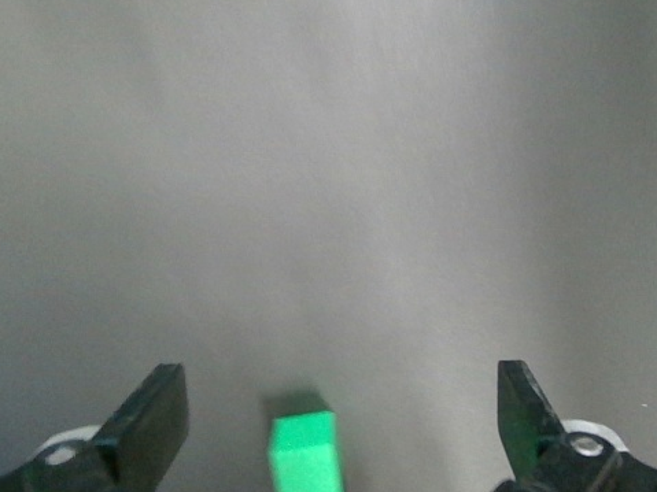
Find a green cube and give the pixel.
(305, 458)

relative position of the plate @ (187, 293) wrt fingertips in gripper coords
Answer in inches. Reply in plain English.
I can't spot any plate.

